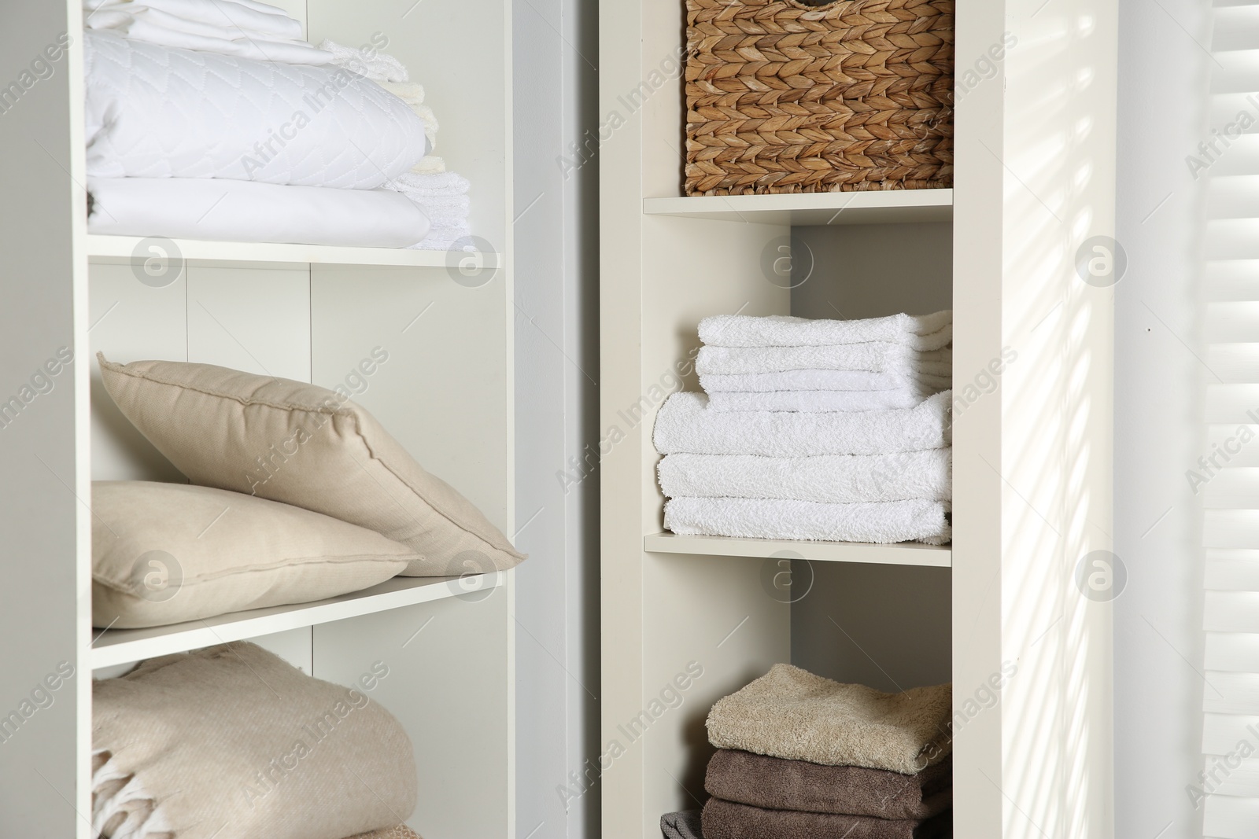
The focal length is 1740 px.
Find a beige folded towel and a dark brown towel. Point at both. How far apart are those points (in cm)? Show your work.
Beige folded towel: at (834, 723), depth ≈ 176.5 cm
Dark brown towel: at (828, 786), depth ≈ 173.4 cm
Offset across the image ≈ 5.9 cm
Depth offset = 176.5 − 173.4 = 3.1 cm
Straight-line distance = √(offset across the image² + depth offset²) = √(5.9² + 3.1²) = 6.7 cm
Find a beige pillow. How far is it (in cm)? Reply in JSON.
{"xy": [305, 455], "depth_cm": 155.5}
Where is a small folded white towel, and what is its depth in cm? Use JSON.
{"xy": [799, 429], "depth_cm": 175.7}
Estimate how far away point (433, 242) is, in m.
1.732
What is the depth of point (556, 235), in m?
1.859
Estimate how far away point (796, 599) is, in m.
2.181
